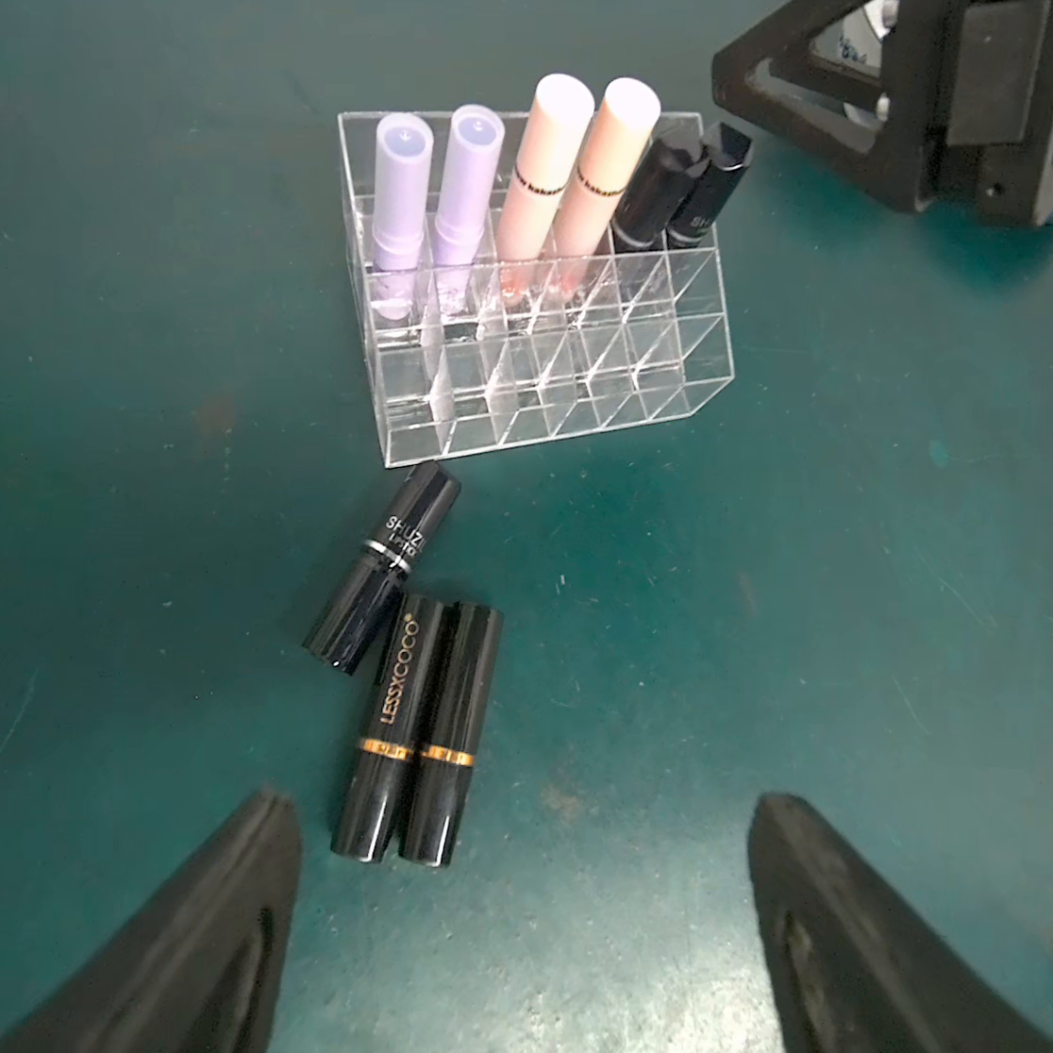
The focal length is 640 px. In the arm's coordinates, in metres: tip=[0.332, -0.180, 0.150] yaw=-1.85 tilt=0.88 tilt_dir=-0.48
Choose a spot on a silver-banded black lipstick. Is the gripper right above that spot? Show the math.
Silver-banded black lipstick: at (382, 562)
Going straight down, the gripper lands at: (436, 786)
Offset right in the image ≈ -0.021 m
Offset up in the image ≈ 0.068 m
Image right, in the arm's axes = (cos(yaw), sin(yaw)) = (cos(-1.85), sin(-1.85)) = (-0.276, -0.961)
Image up, in the arm's axes = (-sin(yaw), cos(yaw)) = (0.961, -0.276)
Move = offset right * image right + offset up * image up = -0.021 * (-0.276, -0.961) + 0.068 * (0.961, -0.276) = (0.071, 0.001) m
Goal = tip + move = (0.332, -0.180) + (0.071, 0.001) = (0.403, -0.179) m
Length of the move = sqrt(0.071^2 + 0.001^2) = 0.071 m
Lined up (within 0.02 m)? 0.071 >= 0.02, so no
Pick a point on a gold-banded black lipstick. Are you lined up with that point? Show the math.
Gold-banded black lipstick: at (392, 709)
Going straight down, the gripper lands at: (436, 786)
Offset right in the image ≈ -0.016 m
Offset up in the image ≈ 0.022 m
Image right, in the arm's axes = (cos(yaw), sin(yaw)) = (cos(-1.85), sin(-1.85)) = (-0.276, -0.961)
Image up, in the arm's axes = (-sin(yaw), cos(yaw)) = (0.961, -0.276)
Move = offset right * image right + offset up * image up = -0.016 * (-0.276, -0.961) + 0.022 * (0.961, -0.276) = (0.026, 0.009) m
Goal = tip + move = (0.332, -0.180) + (0.026, 0.009) = (0.358, -0.171) m
Length of the move = sqrt(0.026^2 + 0.009^2) = 0.028 m
Lined up (within 0.02 m)? 0.028 >= 0.02, so no
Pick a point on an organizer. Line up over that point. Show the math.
Organizer: at (561, 426)
Going straight down, the gripper lands at: (436, 786)
Offset right in the image ≈ 0.049 m
Offset up in the image ≈ 0.131 m
Image right, in the arm's axes = (cos(yaw), sin(yaw)) = (cos(-1.85), sin(-1.85)) = (-0.276, -0.961)
Image up, in the arm's axes = (-sin(yaw), cos(yaw)) = (0.961, -0.276)
Move = offset right * image right + offset up * image up = 0.049 * (-0.276, -0.961) + 0.131 * (0.961, -0.276) = (0.112, -0.083) m
Goal = tip + move = (0.332, -0.180) + (0.112, -0.083) = (0.444, -0.263) m
Length of the move = sqrt(0.112^2 + (-0.083)^2) = 0.139 m
Already lined up (within 0.02 m)? 0.139 >= 0.02, so no
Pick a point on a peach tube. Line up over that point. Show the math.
Peach tube: at (538, 175)
Going straight down, the gripper lands at: (436, 786)
Offset right in the image ≈ 0.013 m
Offset up in the image ≈ 0.158 m
Image right, in the arm's axes = (cos(yaw), sin(yaw)) = (cos(-1.85), sin(-1.85)) = (-0.276, -0.961)
Image up, in the arm's axes = (-sin(yaw), cos(yaw)) = (0.961, -0.276)
Move = offset right * image right + offset up * image up = 0.013 * (-0.276, -0.961) + 0.158 * (0.961, -0.276) = (0.148, -0.056) m
Goal = tip + move = (0.332, -0.180) + (0.148, -0.056) = (0.480, -0.236) m
Length of the move = sqrt(0.148^2 + (-0.056)^2) = 0.158 m
Already lined up (within 0.02 m)? 0.158 >= 0.02, so no
